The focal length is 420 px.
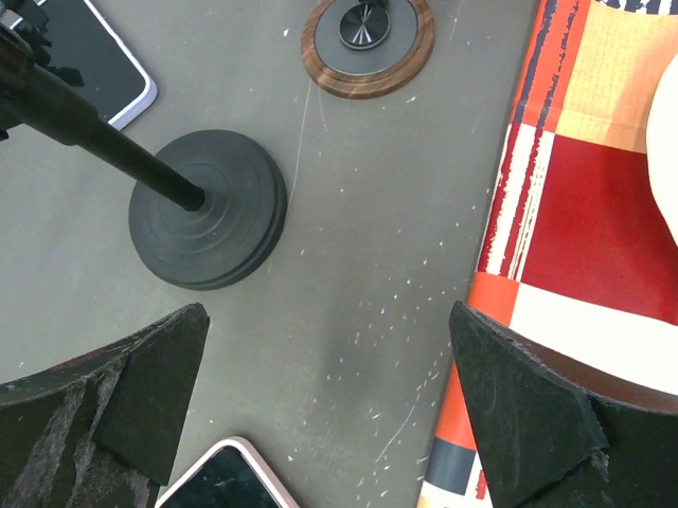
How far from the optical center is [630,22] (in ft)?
0.825

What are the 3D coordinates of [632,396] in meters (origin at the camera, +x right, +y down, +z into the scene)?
(0.052, 0.025, 0.073)

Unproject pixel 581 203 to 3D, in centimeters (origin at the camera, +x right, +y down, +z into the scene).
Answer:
(13.7, -3.1, 23.3)

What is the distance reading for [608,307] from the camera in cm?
22.1

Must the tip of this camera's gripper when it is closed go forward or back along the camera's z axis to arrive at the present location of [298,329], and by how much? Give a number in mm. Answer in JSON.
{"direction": "forward", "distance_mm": 109}

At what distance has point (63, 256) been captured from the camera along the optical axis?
0.306m

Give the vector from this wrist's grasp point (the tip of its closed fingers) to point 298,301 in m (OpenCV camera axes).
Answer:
(-0.022, 0.007, 0.113)

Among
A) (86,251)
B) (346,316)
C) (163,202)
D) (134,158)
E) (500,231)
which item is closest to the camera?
(134,158)

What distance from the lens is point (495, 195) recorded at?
240 millimetres

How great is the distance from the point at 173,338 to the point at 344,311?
146mm

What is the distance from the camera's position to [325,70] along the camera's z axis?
0.934ft

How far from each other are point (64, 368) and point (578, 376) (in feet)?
0.356

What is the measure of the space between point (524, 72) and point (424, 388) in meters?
0.199

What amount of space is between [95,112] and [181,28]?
199mm

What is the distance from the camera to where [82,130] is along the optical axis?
0.169 metres

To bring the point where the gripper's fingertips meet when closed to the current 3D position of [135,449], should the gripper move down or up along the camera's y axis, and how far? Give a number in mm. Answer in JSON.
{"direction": "down", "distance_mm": 24}

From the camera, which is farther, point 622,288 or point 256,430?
point 256,430

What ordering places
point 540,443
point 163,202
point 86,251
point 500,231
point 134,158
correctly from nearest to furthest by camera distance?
point 540,443 → point 134,158 → point 500,231 → point 163,202 → point 86,251

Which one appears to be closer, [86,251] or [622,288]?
[622,288]

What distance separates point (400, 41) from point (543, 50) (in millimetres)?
89

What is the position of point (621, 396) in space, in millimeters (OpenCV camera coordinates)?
(50, 25, 73)

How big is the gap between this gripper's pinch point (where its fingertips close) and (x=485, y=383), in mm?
58

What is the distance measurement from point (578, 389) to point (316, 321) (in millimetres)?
191

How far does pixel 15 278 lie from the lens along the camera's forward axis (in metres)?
0.310

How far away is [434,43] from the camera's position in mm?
281

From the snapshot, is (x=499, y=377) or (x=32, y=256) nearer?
(x=499, y=377)

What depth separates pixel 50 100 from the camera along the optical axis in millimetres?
152
